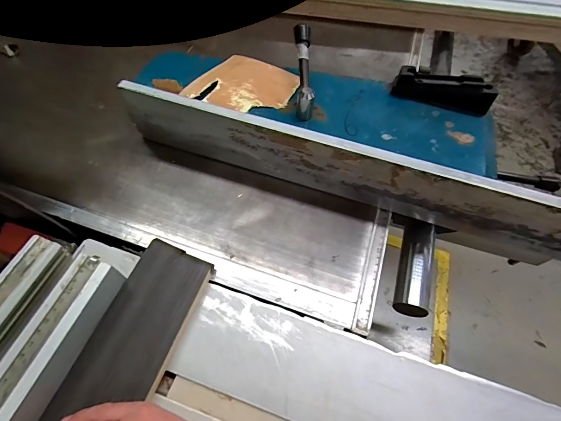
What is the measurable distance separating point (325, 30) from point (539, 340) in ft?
4.289

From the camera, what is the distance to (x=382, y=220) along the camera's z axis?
42.5 centimetres

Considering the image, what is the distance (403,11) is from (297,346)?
709 mm

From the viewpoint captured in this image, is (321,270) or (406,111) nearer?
(321,270)

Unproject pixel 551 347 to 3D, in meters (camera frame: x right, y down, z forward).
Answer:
(0.982, 0.497, 1.128)

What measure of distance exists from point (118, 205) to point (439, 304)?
1.179m

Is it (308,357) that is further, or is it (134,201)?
(134,201)

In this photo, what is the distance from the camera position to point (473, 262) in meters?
1.283

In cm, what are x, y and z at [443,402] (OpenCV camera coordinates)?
(16.6, 19.5, 31.7)

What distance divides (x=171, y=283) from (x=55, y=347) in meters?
0.113

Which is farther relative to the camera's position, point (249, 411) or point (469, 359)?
point (469, 359)

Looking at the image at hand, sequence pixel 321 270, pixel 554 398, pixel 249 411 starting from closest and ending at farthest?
pixel 249 411, pixel 321 270, pixel 554 398

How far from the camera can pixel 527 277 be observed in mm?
1258

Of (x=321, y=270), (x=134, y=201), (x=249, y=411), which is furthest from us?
(x=134, y=201)

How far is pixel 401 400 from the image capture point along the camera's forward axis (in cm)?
31.9

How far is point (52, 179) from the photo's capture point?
0.435 meters

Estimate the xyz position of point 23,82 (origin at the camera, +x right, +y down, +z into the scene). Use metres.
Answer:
(-0.447, -0.223, 0.542)

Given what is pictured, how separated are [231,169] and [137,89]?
0.510ft

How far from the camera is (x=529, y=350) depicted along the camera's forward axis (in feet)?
3.745

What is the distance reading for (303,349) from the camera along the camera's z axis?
335mm

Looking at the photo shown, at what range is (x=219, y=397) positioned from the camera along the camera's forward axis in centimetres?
31.2

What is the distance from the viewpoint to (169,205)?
0.422 meters

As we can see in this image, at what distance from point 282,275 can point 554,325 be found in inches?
51.73
